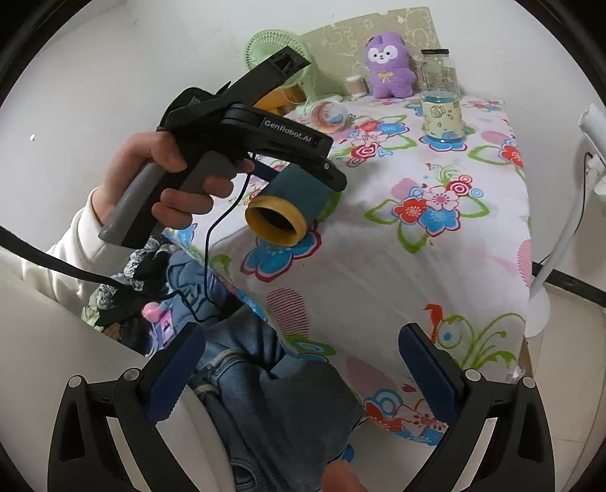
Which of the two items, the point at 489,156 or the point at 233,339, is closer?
the point at 489,156

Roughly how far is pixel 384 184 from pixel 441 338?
7.43 inches

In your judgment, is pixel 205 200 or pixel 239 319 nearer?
pixel 205 200

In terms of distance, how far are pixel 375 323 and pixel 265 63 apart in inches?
8.85

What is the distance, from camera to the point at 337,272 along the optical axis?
19.8 cm

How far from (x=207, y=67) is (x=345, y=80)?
784mm

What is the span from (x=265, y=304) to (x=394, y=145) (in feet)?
0.97

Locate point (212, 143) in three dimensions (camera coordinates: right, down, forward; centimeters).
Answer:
(-6.8, -8.7, 15.3)

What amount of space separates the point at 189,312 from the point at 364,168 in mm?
675

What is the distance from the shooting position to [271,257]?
0.801 ft

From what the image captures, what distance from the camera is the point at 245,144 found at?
15.8 cm

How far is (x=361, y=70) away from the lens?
1.877 ft

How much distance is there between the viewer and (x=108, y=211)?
13.7 centimetres

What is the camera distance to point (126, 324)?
2.371 feet

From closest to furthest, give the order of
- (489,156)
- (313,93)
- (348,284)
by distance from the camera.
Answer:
1. (348,284)
2. (489,156)
3. (313,93)

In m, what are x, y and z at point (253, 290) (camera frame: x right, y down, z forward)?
(-0.049, 0.032, 0.230)

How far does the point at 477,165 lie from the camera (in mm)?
215

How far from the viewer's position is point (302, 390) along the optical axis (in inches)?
10.59

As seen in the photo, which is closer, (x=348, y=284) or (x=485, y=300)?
(x=485, y=300)

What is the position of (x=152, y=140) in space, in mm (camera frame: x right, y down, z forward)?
(-107, -85, 127)

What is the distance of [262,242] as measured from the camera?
26.8cm

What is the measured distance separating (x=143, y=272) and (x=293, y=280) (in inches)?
35.38

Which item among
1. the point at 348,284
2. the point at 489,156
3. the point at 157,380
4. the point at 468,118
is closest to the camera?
the point at 157,380
